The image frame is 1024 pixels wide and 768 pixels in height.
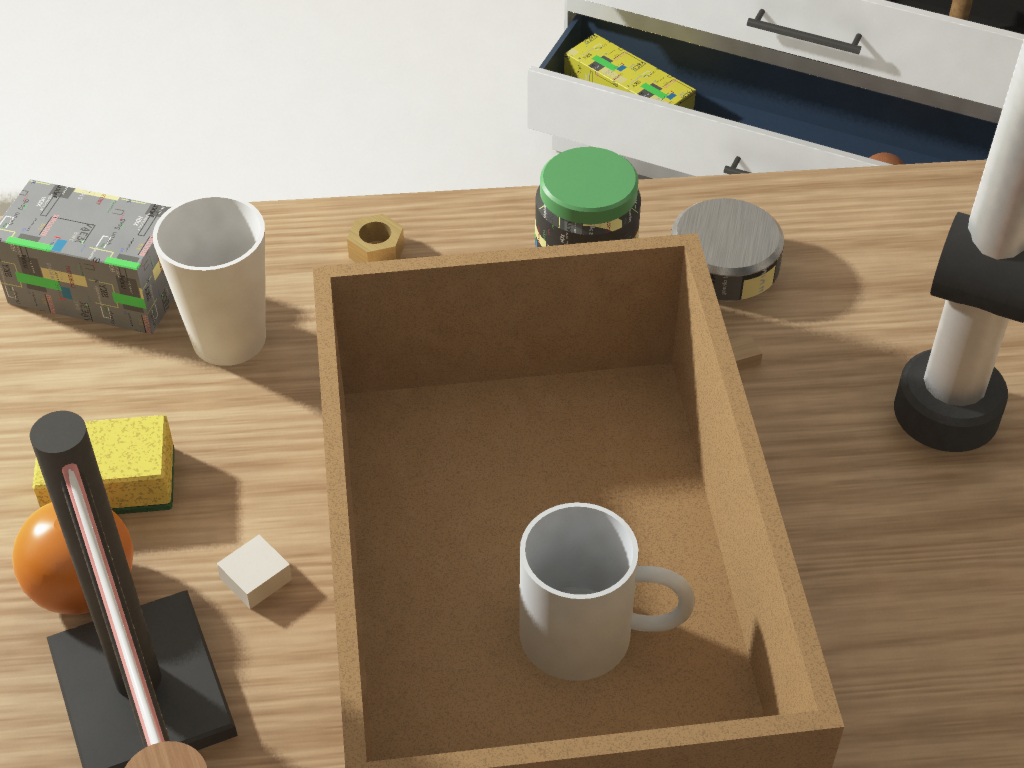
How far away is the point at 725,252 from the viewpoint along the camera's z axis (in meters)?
1.21

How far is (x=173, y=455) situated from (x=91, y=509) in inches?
11.52

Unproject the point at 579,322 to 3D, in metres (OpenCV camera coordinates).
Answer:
(0.047, -0.043, 1.133)

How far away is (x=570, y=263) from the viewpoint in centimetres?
108.9

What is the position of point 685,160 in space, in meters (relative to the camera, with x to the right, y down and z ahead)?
(0.254, -0.328, 2.379)

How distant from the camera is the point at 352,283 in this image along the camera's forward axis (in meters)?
1.08

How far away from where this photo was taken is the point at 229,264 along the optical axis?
3.596 ft

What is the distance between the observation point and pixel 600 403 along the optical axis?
1.15 meters

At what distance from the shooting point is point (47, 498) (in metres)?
1.07

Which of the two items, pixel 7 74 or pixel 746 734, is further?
pixel 7 74

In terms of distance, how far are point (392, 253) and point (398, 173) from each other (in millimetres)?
1372

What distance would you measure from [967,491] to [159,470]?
0.54m

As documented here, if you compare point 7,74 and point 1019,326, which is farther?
point 7,74

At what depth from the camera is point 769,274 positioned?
121.4cm

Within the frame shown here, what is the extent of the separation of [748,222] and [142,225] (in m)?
0.45

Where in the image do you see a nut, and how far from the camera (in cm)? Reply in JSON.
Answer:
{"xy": [372, 233], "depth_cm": 126.2}

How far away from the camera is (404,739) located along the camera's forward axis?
3.196 feet

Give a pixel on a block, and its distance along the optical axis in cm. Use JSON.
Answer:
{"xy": [254, 571], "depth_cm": 103.9}

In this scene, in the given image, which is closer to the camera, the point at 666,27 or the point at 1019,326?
the point at 1019,326
